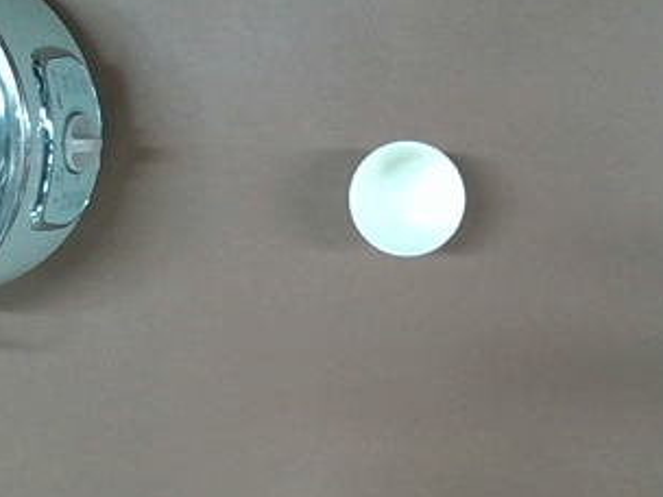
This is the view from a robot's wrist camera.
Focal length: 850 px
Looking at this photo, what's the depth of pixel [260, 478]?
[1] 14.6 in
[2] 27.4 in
2
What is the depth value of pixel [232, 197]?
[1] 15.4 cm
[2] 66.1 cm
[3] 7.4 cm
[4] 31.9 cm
2
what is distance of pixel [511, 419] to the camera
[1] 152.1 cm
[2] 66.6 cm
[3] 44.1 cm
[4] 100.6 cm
2
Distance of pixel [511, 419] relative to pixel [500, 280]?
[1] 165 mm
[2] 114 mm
2
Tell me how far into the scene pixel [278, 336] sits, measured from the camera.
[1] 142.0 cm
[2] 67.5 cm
2
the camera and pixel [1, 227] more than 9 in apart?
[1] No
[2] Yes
2
